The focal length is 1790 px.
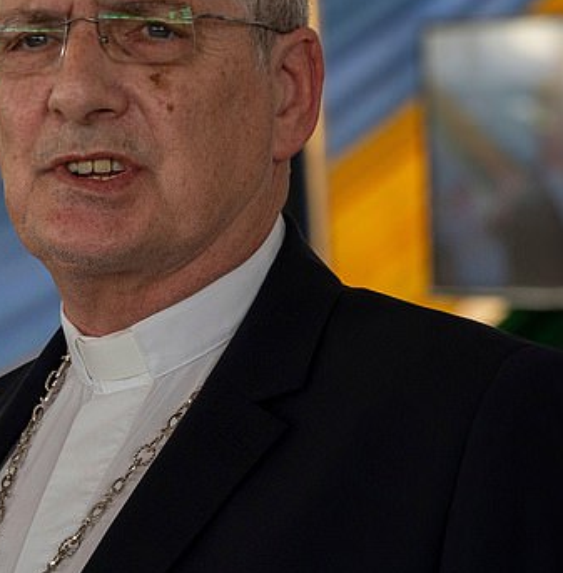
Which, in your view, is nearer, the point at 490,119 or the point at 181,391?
the point at 181,391

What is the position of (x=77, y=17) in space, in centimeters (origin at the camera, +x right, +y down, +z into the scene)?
(-18, -24, 159)

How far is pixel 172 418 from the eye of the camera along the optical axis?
1661 mm

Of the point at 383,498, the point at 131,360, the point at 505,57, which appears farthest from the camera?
the point at 505,57

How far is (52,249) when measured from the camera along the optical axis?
5.25 ft

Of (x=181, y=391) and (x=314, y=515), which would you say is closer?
(x=314, y=515)

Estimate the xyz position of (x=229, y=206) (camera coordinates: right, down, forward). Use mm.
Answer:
(-47, -73, 1633)

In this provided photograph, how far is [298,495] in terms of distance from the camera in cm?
144

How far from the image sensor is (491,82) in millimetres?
4595

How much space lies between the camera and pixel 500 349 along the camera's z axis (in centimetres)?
146

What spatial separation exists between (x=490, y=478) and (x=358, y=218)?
3.43 meters

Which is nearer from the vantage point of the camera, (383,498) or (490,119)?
(383,498)

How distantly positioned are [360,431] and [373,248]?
331 centimetres

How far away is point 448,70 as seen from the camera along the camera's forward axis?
462cm

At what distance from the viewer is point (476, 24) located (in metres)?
4.59

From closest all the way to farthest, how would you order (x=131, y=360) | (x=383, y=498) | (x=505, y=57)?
(x=383, y=498) < (x=131, y=360) < (x=505, y=57)

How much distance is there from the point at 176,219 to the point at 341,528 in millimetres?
340

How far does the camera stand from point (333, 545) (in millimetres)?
1404

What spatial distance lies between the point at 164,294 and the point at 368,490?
1.10ft

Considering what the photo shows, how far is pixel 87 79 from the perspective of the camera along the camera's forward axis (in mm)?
1564

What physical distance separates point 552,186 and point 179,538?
3.23 meters

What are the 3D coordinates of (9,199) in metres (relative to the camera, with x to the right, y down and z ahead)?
(-0.25, -0.08, 1.65)

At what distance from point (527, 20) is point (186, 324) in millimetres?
3043
